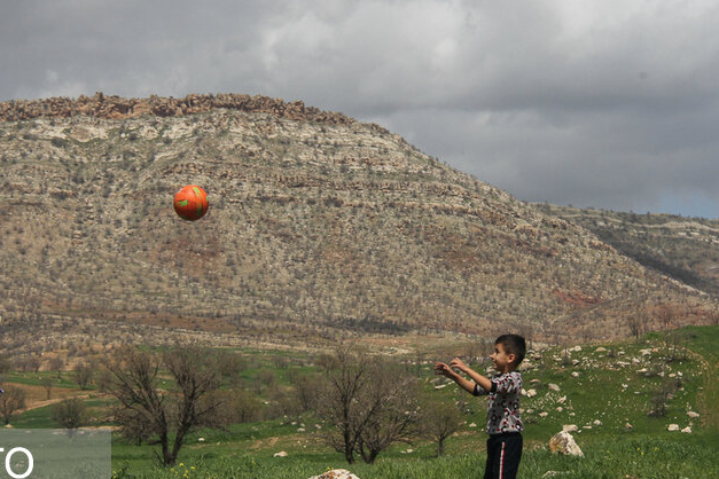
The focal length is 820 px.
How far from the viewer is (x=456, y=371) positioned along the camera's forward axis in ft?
39.9

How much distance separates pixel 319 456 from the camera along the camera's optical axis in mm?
46699

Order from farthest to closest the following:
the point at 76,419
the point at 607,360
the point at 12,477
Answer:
1. the point at 76,419
2. the point at 607,360
3. the point at 12,477

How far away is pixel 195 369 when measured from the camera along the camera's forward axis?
4076 centimetres

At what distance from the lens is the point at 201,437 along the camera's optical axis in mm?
63323

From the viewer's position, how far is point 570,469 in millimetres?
16650

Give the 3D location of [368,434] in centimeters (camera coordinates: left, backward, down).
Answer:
(-40, -3824, 918)

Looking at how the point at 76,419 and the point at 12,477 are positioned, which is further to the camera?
the point at 76,419

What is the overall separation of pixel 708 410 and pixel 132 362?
97.4 ft

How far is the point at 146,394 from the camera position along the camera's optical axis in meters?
41.5

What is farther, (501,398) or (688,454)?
(688,454)

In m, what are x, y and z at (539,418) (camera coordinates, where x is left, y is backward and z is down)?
(-9.80, -45.72, 9.89)

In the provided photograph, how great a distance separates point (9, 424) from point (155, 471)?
199ft

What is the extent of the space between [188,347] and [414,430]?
513 inches

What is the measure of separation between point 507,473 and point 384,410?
93.4 feet

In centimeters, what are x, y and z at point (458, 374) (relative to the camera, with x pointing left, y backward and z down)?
(-141, -1197, 196)

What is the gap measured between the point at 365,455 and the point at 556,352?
1829 cm

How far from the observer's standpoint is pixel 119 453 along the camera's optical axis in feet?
178

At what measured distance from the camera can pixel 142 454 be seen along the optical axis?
174 feet

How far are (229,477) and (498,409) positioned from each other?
6096 mm

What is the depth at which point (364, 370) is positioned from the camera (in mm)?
40672

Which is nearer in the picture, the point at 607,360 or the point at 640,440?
the point at 640,440

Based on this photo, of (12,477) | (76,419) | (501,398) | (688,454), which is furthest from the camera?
(76,419)
